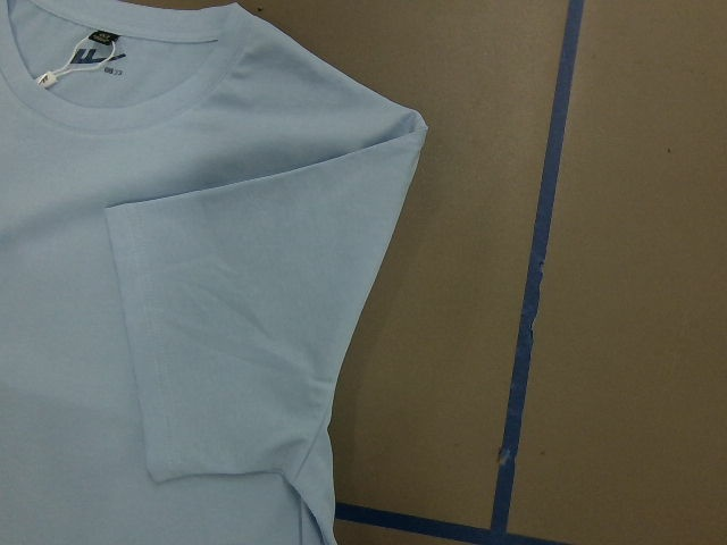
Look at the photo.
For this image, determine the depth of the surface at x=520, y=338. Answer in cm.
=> 33.9 centimetres
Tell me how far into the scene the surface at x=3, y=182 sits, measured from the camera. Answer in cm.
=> 35.6 centimetres
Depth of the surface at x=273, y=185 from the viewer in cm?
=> 34.8 centimetres
